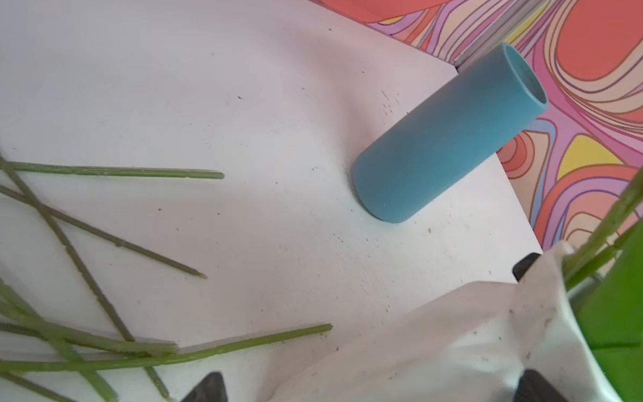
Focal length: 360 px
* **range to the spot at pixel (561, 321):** 106 mm
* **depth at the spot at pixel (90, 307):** 255 mm
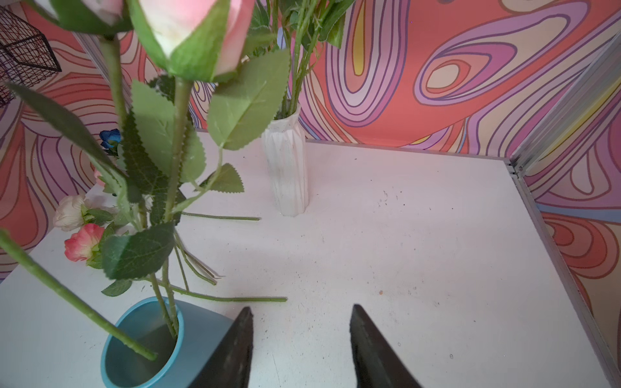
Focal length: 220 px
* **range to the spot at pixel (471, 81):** 501 mm
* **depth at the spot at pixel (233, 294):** 425 mm
